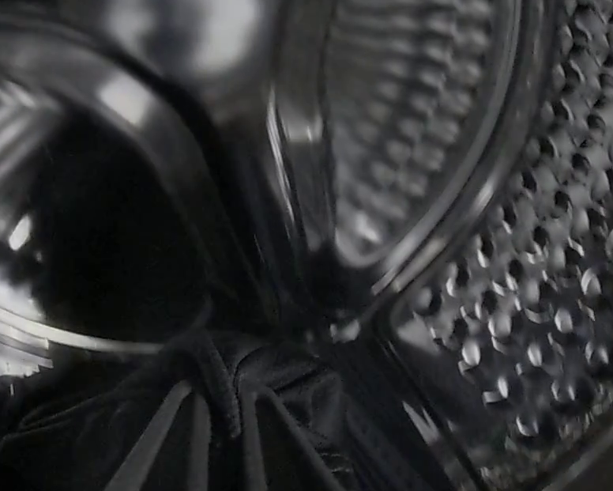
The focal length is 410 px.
(1) From this vantage point, how far off is the steel drum near (562, 116)? Roughly is fine.
Solution: 25 cm
(2) From this vantage point, how far off is the point at (494, 73)? Roughly is fine.
Solution: 27 cm
(3) From this vantage point, how far off is the point at (430, 323)? Roughly is fine.
Solution: 30 cm
